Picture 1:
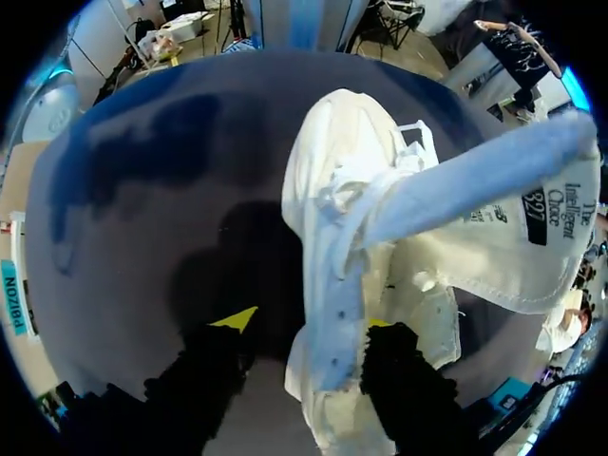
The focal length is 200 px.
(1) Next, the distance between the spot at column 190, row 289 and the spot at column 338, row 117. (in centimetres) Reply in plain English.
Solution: About 18.4 cm, straight-line.
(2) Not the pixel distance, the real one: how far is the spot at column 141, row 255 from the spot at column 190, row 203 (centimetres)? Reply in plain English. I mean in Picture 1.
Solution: roughly 8.1 cm
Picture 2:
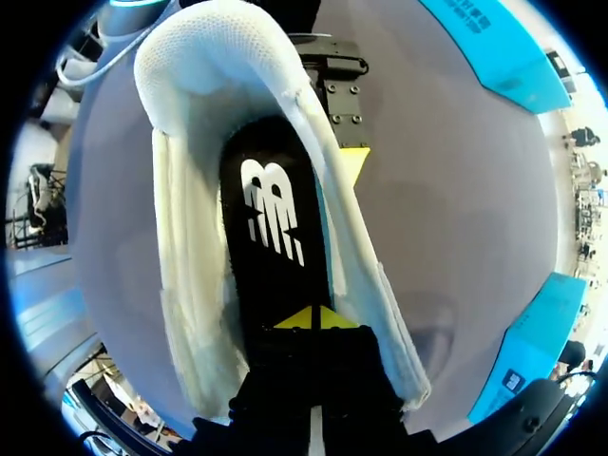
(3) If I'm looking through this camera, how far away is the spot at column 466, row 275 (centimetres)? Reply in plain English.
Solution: The spot at column 466, row 275 sits about 17.0 cm away.
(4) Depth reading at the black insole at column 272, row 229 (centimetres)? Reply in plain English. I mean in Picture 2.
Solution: About 10.3 cm from the camera.
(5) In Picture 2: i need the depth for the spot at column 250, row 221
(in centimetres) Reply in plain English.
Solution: It's 10.4 cm away.
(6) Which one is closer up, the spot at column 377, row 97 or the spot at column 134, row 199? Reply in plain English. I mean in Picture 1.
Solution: That's the spot at column 134, row 199.
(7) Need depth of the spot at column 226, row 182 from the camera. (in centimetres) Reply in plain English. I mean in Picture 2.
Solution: It's roughly 10.2 cm from the lens.
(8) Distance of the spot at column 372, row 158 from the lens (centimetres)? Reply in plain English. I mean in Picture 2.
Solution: 14.7 cm or so.
